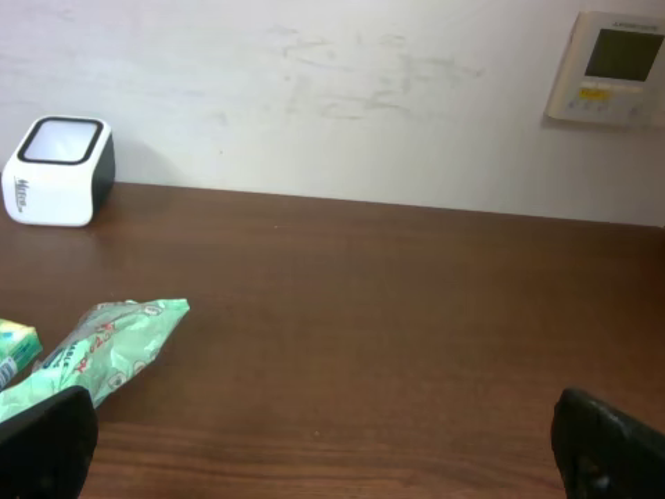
Q1. How far apart are the fingertips and the teal pouch at pixel (114, 344)?
A1. Looks like 235 mm.

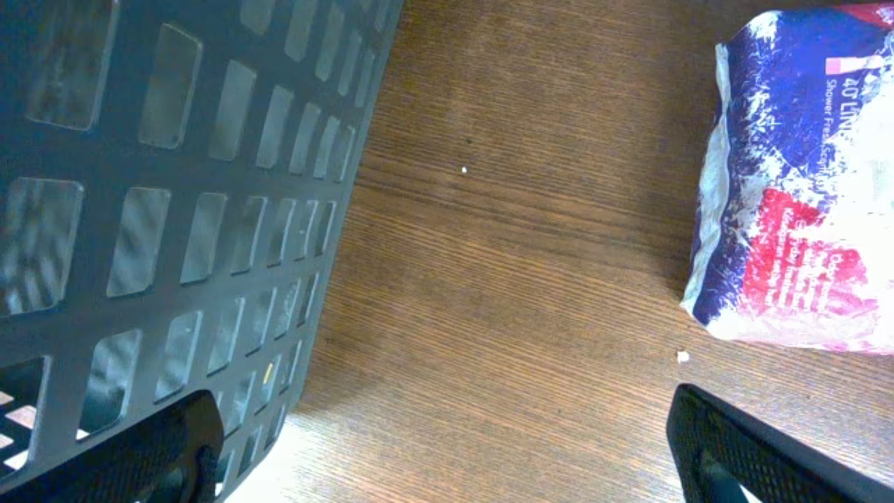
Q2. How far apart are the fingertips and the blue-and-red package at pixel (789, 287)?
A2. Looks like 155 mm.

